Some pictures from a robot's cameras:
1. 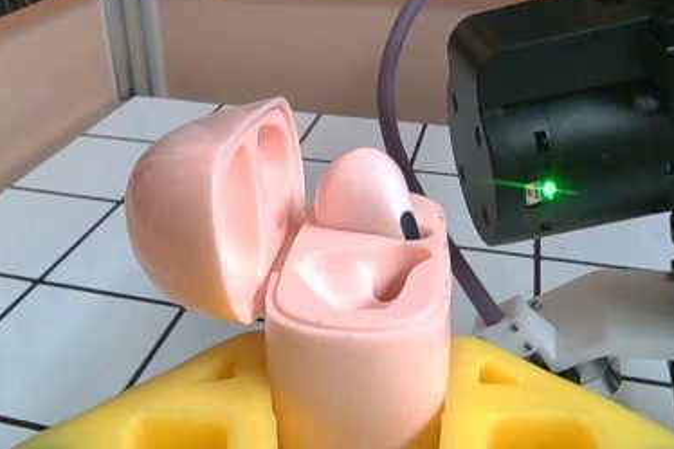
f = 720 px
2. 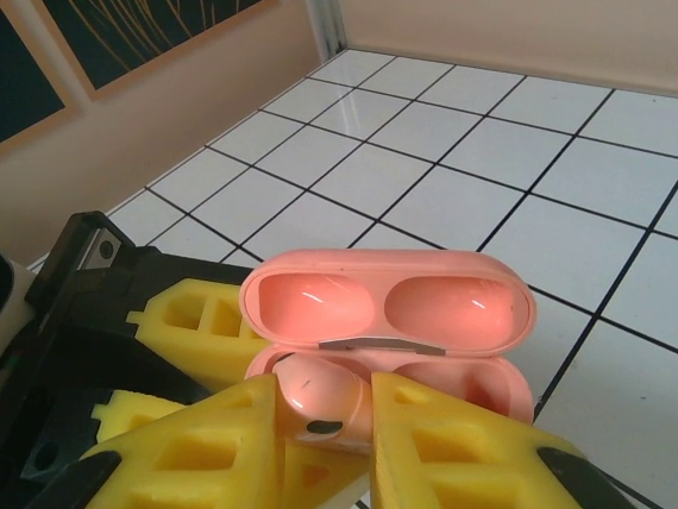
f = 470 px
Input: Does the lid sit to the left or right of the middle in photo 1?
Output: Left.
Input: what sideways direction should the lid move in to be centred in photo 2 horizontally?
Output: Left.
